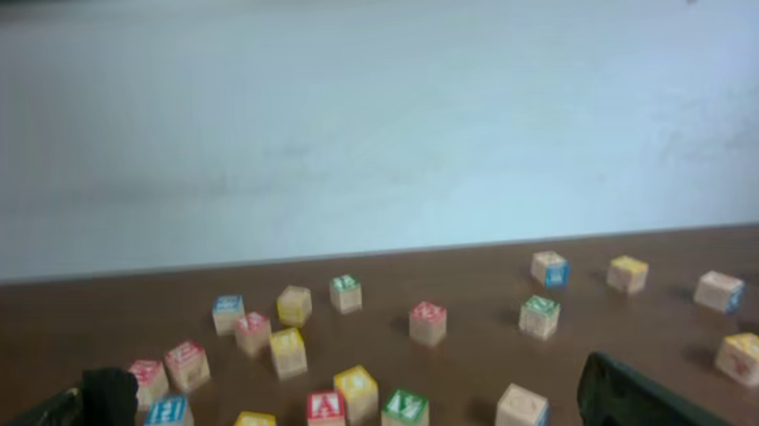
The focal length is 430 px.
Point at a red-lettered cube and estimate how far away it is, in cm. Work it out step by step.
Pixel: (327, 410)
Edges: (309, 421), (345, 418)
Apparent size = √((345 - 309)² + (421 - 418)²) = 36 px
Actual size ≈ 3.0 cm
Distance = focal length × actual size / apparent size = 430 × 3.0 / 36 = 35.8 cm
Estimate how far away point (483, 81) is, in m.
0.576
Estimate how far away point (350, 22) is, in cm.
54.1
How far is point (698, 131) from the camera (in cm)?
61.6
